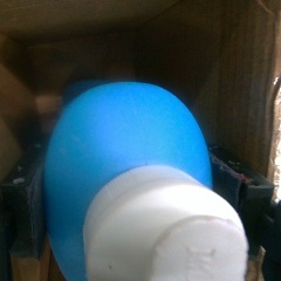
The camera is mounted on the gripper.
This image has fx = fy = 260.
Input: Give the depth of the blue bottle @ 127,153 relative to the camera. Answer in a sentence.
Output: The distance from the camera to the blue bottle @ 127,153 comes out to 6.8 cm.
Input: how far is it pixel 46,122 to the blue bottle @ 127,153
Answer in a sentence.
Output: Pixel 46,122 and the blue bottle @ 127,153 are 17.2 cm apart.
Input: i need the depth for pixel 46,122
Answer in a sentence.
Output: The distance from the camera to pixel 46,122 is 21.8 cm.
Input: Which is the closer of the two, pixel 238,21 or pixel 128,50? Answer in a sentence.
Output: For pixel 238,21 versus pixel 128,50, closer to the camera is pixel 238,21.
